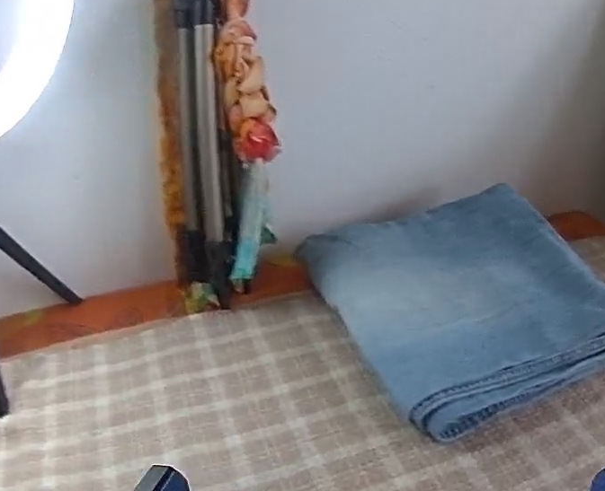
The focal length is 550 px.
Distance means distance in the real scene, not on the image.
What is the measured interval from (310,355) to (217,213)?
14.3 centimetres

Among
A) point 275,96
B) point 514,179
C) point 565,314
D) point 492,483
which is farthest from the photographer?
point 514,179

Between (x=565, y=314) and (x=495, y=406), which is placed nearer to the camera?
(x=495, y=406)

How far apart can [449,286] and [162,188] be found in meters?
0.276

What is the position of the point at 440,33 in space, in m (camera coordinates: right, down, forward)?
(0.131, -0.218, 0.524)

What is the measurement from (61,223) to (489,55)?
0.462 meters

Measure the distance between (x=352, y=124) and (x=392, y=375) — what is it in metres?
0.270

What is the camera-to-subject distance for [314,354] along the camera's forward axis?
0.441m

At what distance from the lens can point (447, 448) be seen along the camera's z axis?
0.340 meters

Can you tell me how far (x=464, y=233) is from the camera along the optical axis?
20.54 inches

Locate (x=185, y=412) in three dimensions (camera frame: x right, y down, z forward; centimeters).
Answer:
(-8.8, 12.0, 39.1)

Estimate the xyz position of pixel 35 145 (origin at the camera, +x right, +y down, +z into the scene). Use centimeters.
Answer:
(-24.1, -9.4, 45.5)

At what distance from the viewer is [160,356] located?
1.461ft

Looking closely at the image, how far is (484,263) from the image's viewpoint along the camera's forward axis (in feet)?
1.578

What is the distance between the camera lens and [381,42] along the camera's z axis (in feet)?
1.682

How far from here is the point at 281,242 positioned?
1.907ft

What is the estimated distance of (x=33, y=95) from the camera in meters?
0.356

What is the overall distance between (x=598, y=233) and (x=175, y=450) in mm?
549

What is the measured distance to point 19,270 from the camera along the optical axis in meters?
0.502

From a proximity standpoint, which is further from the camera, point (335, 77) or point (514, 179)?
point (514, 179)

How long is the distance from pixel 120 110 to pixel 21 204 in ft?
0.411

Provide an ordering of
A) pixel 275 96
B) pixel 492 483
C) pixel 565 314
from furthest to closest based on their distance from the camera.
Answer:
pixel 275 96 → pixel 565 314 → pixel 492 483
